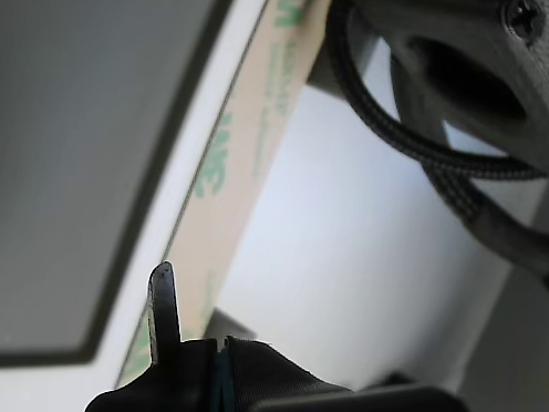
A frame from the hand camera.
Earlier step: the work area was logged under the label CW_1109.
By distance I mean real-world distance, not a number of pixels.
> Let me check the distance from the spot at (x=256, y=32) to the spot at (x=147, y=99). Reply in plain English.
As the crow flies, the spot at (x=256, y=32) to the spot at (x=147, y=99) is 3.8 centimeters.
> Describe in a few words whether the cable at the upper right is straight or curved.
Curved into a loop
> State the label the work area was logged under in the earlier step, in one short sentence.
The work area was logged under the label CW_1109.
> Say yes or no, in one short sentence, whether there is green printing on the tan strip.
Yes, the tan strip has green printing on it.
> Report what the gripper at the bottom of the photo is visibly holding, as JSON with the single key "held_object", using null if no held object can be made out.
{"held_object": null}
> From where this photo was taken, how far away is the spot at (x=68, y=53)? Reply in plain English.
Relative to the camera, the spot at (x=68, y=53) sits at a depth of 15.3 centimeters.
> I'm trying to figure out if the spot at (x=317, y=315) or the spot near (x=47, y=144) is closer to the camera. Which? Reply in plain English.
Weighing the spot at (x=317, y=315) against the spot near (x=47, y=144) for camera distance, the nearer is the spot near (x=47, y=144).
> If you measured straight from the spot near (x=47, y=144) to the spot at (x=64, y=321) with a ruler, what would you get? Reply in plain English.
Going straight from the spot near (x=47, y=144) to the spot at (x=64, y=321) covers 5.2 centimeters.
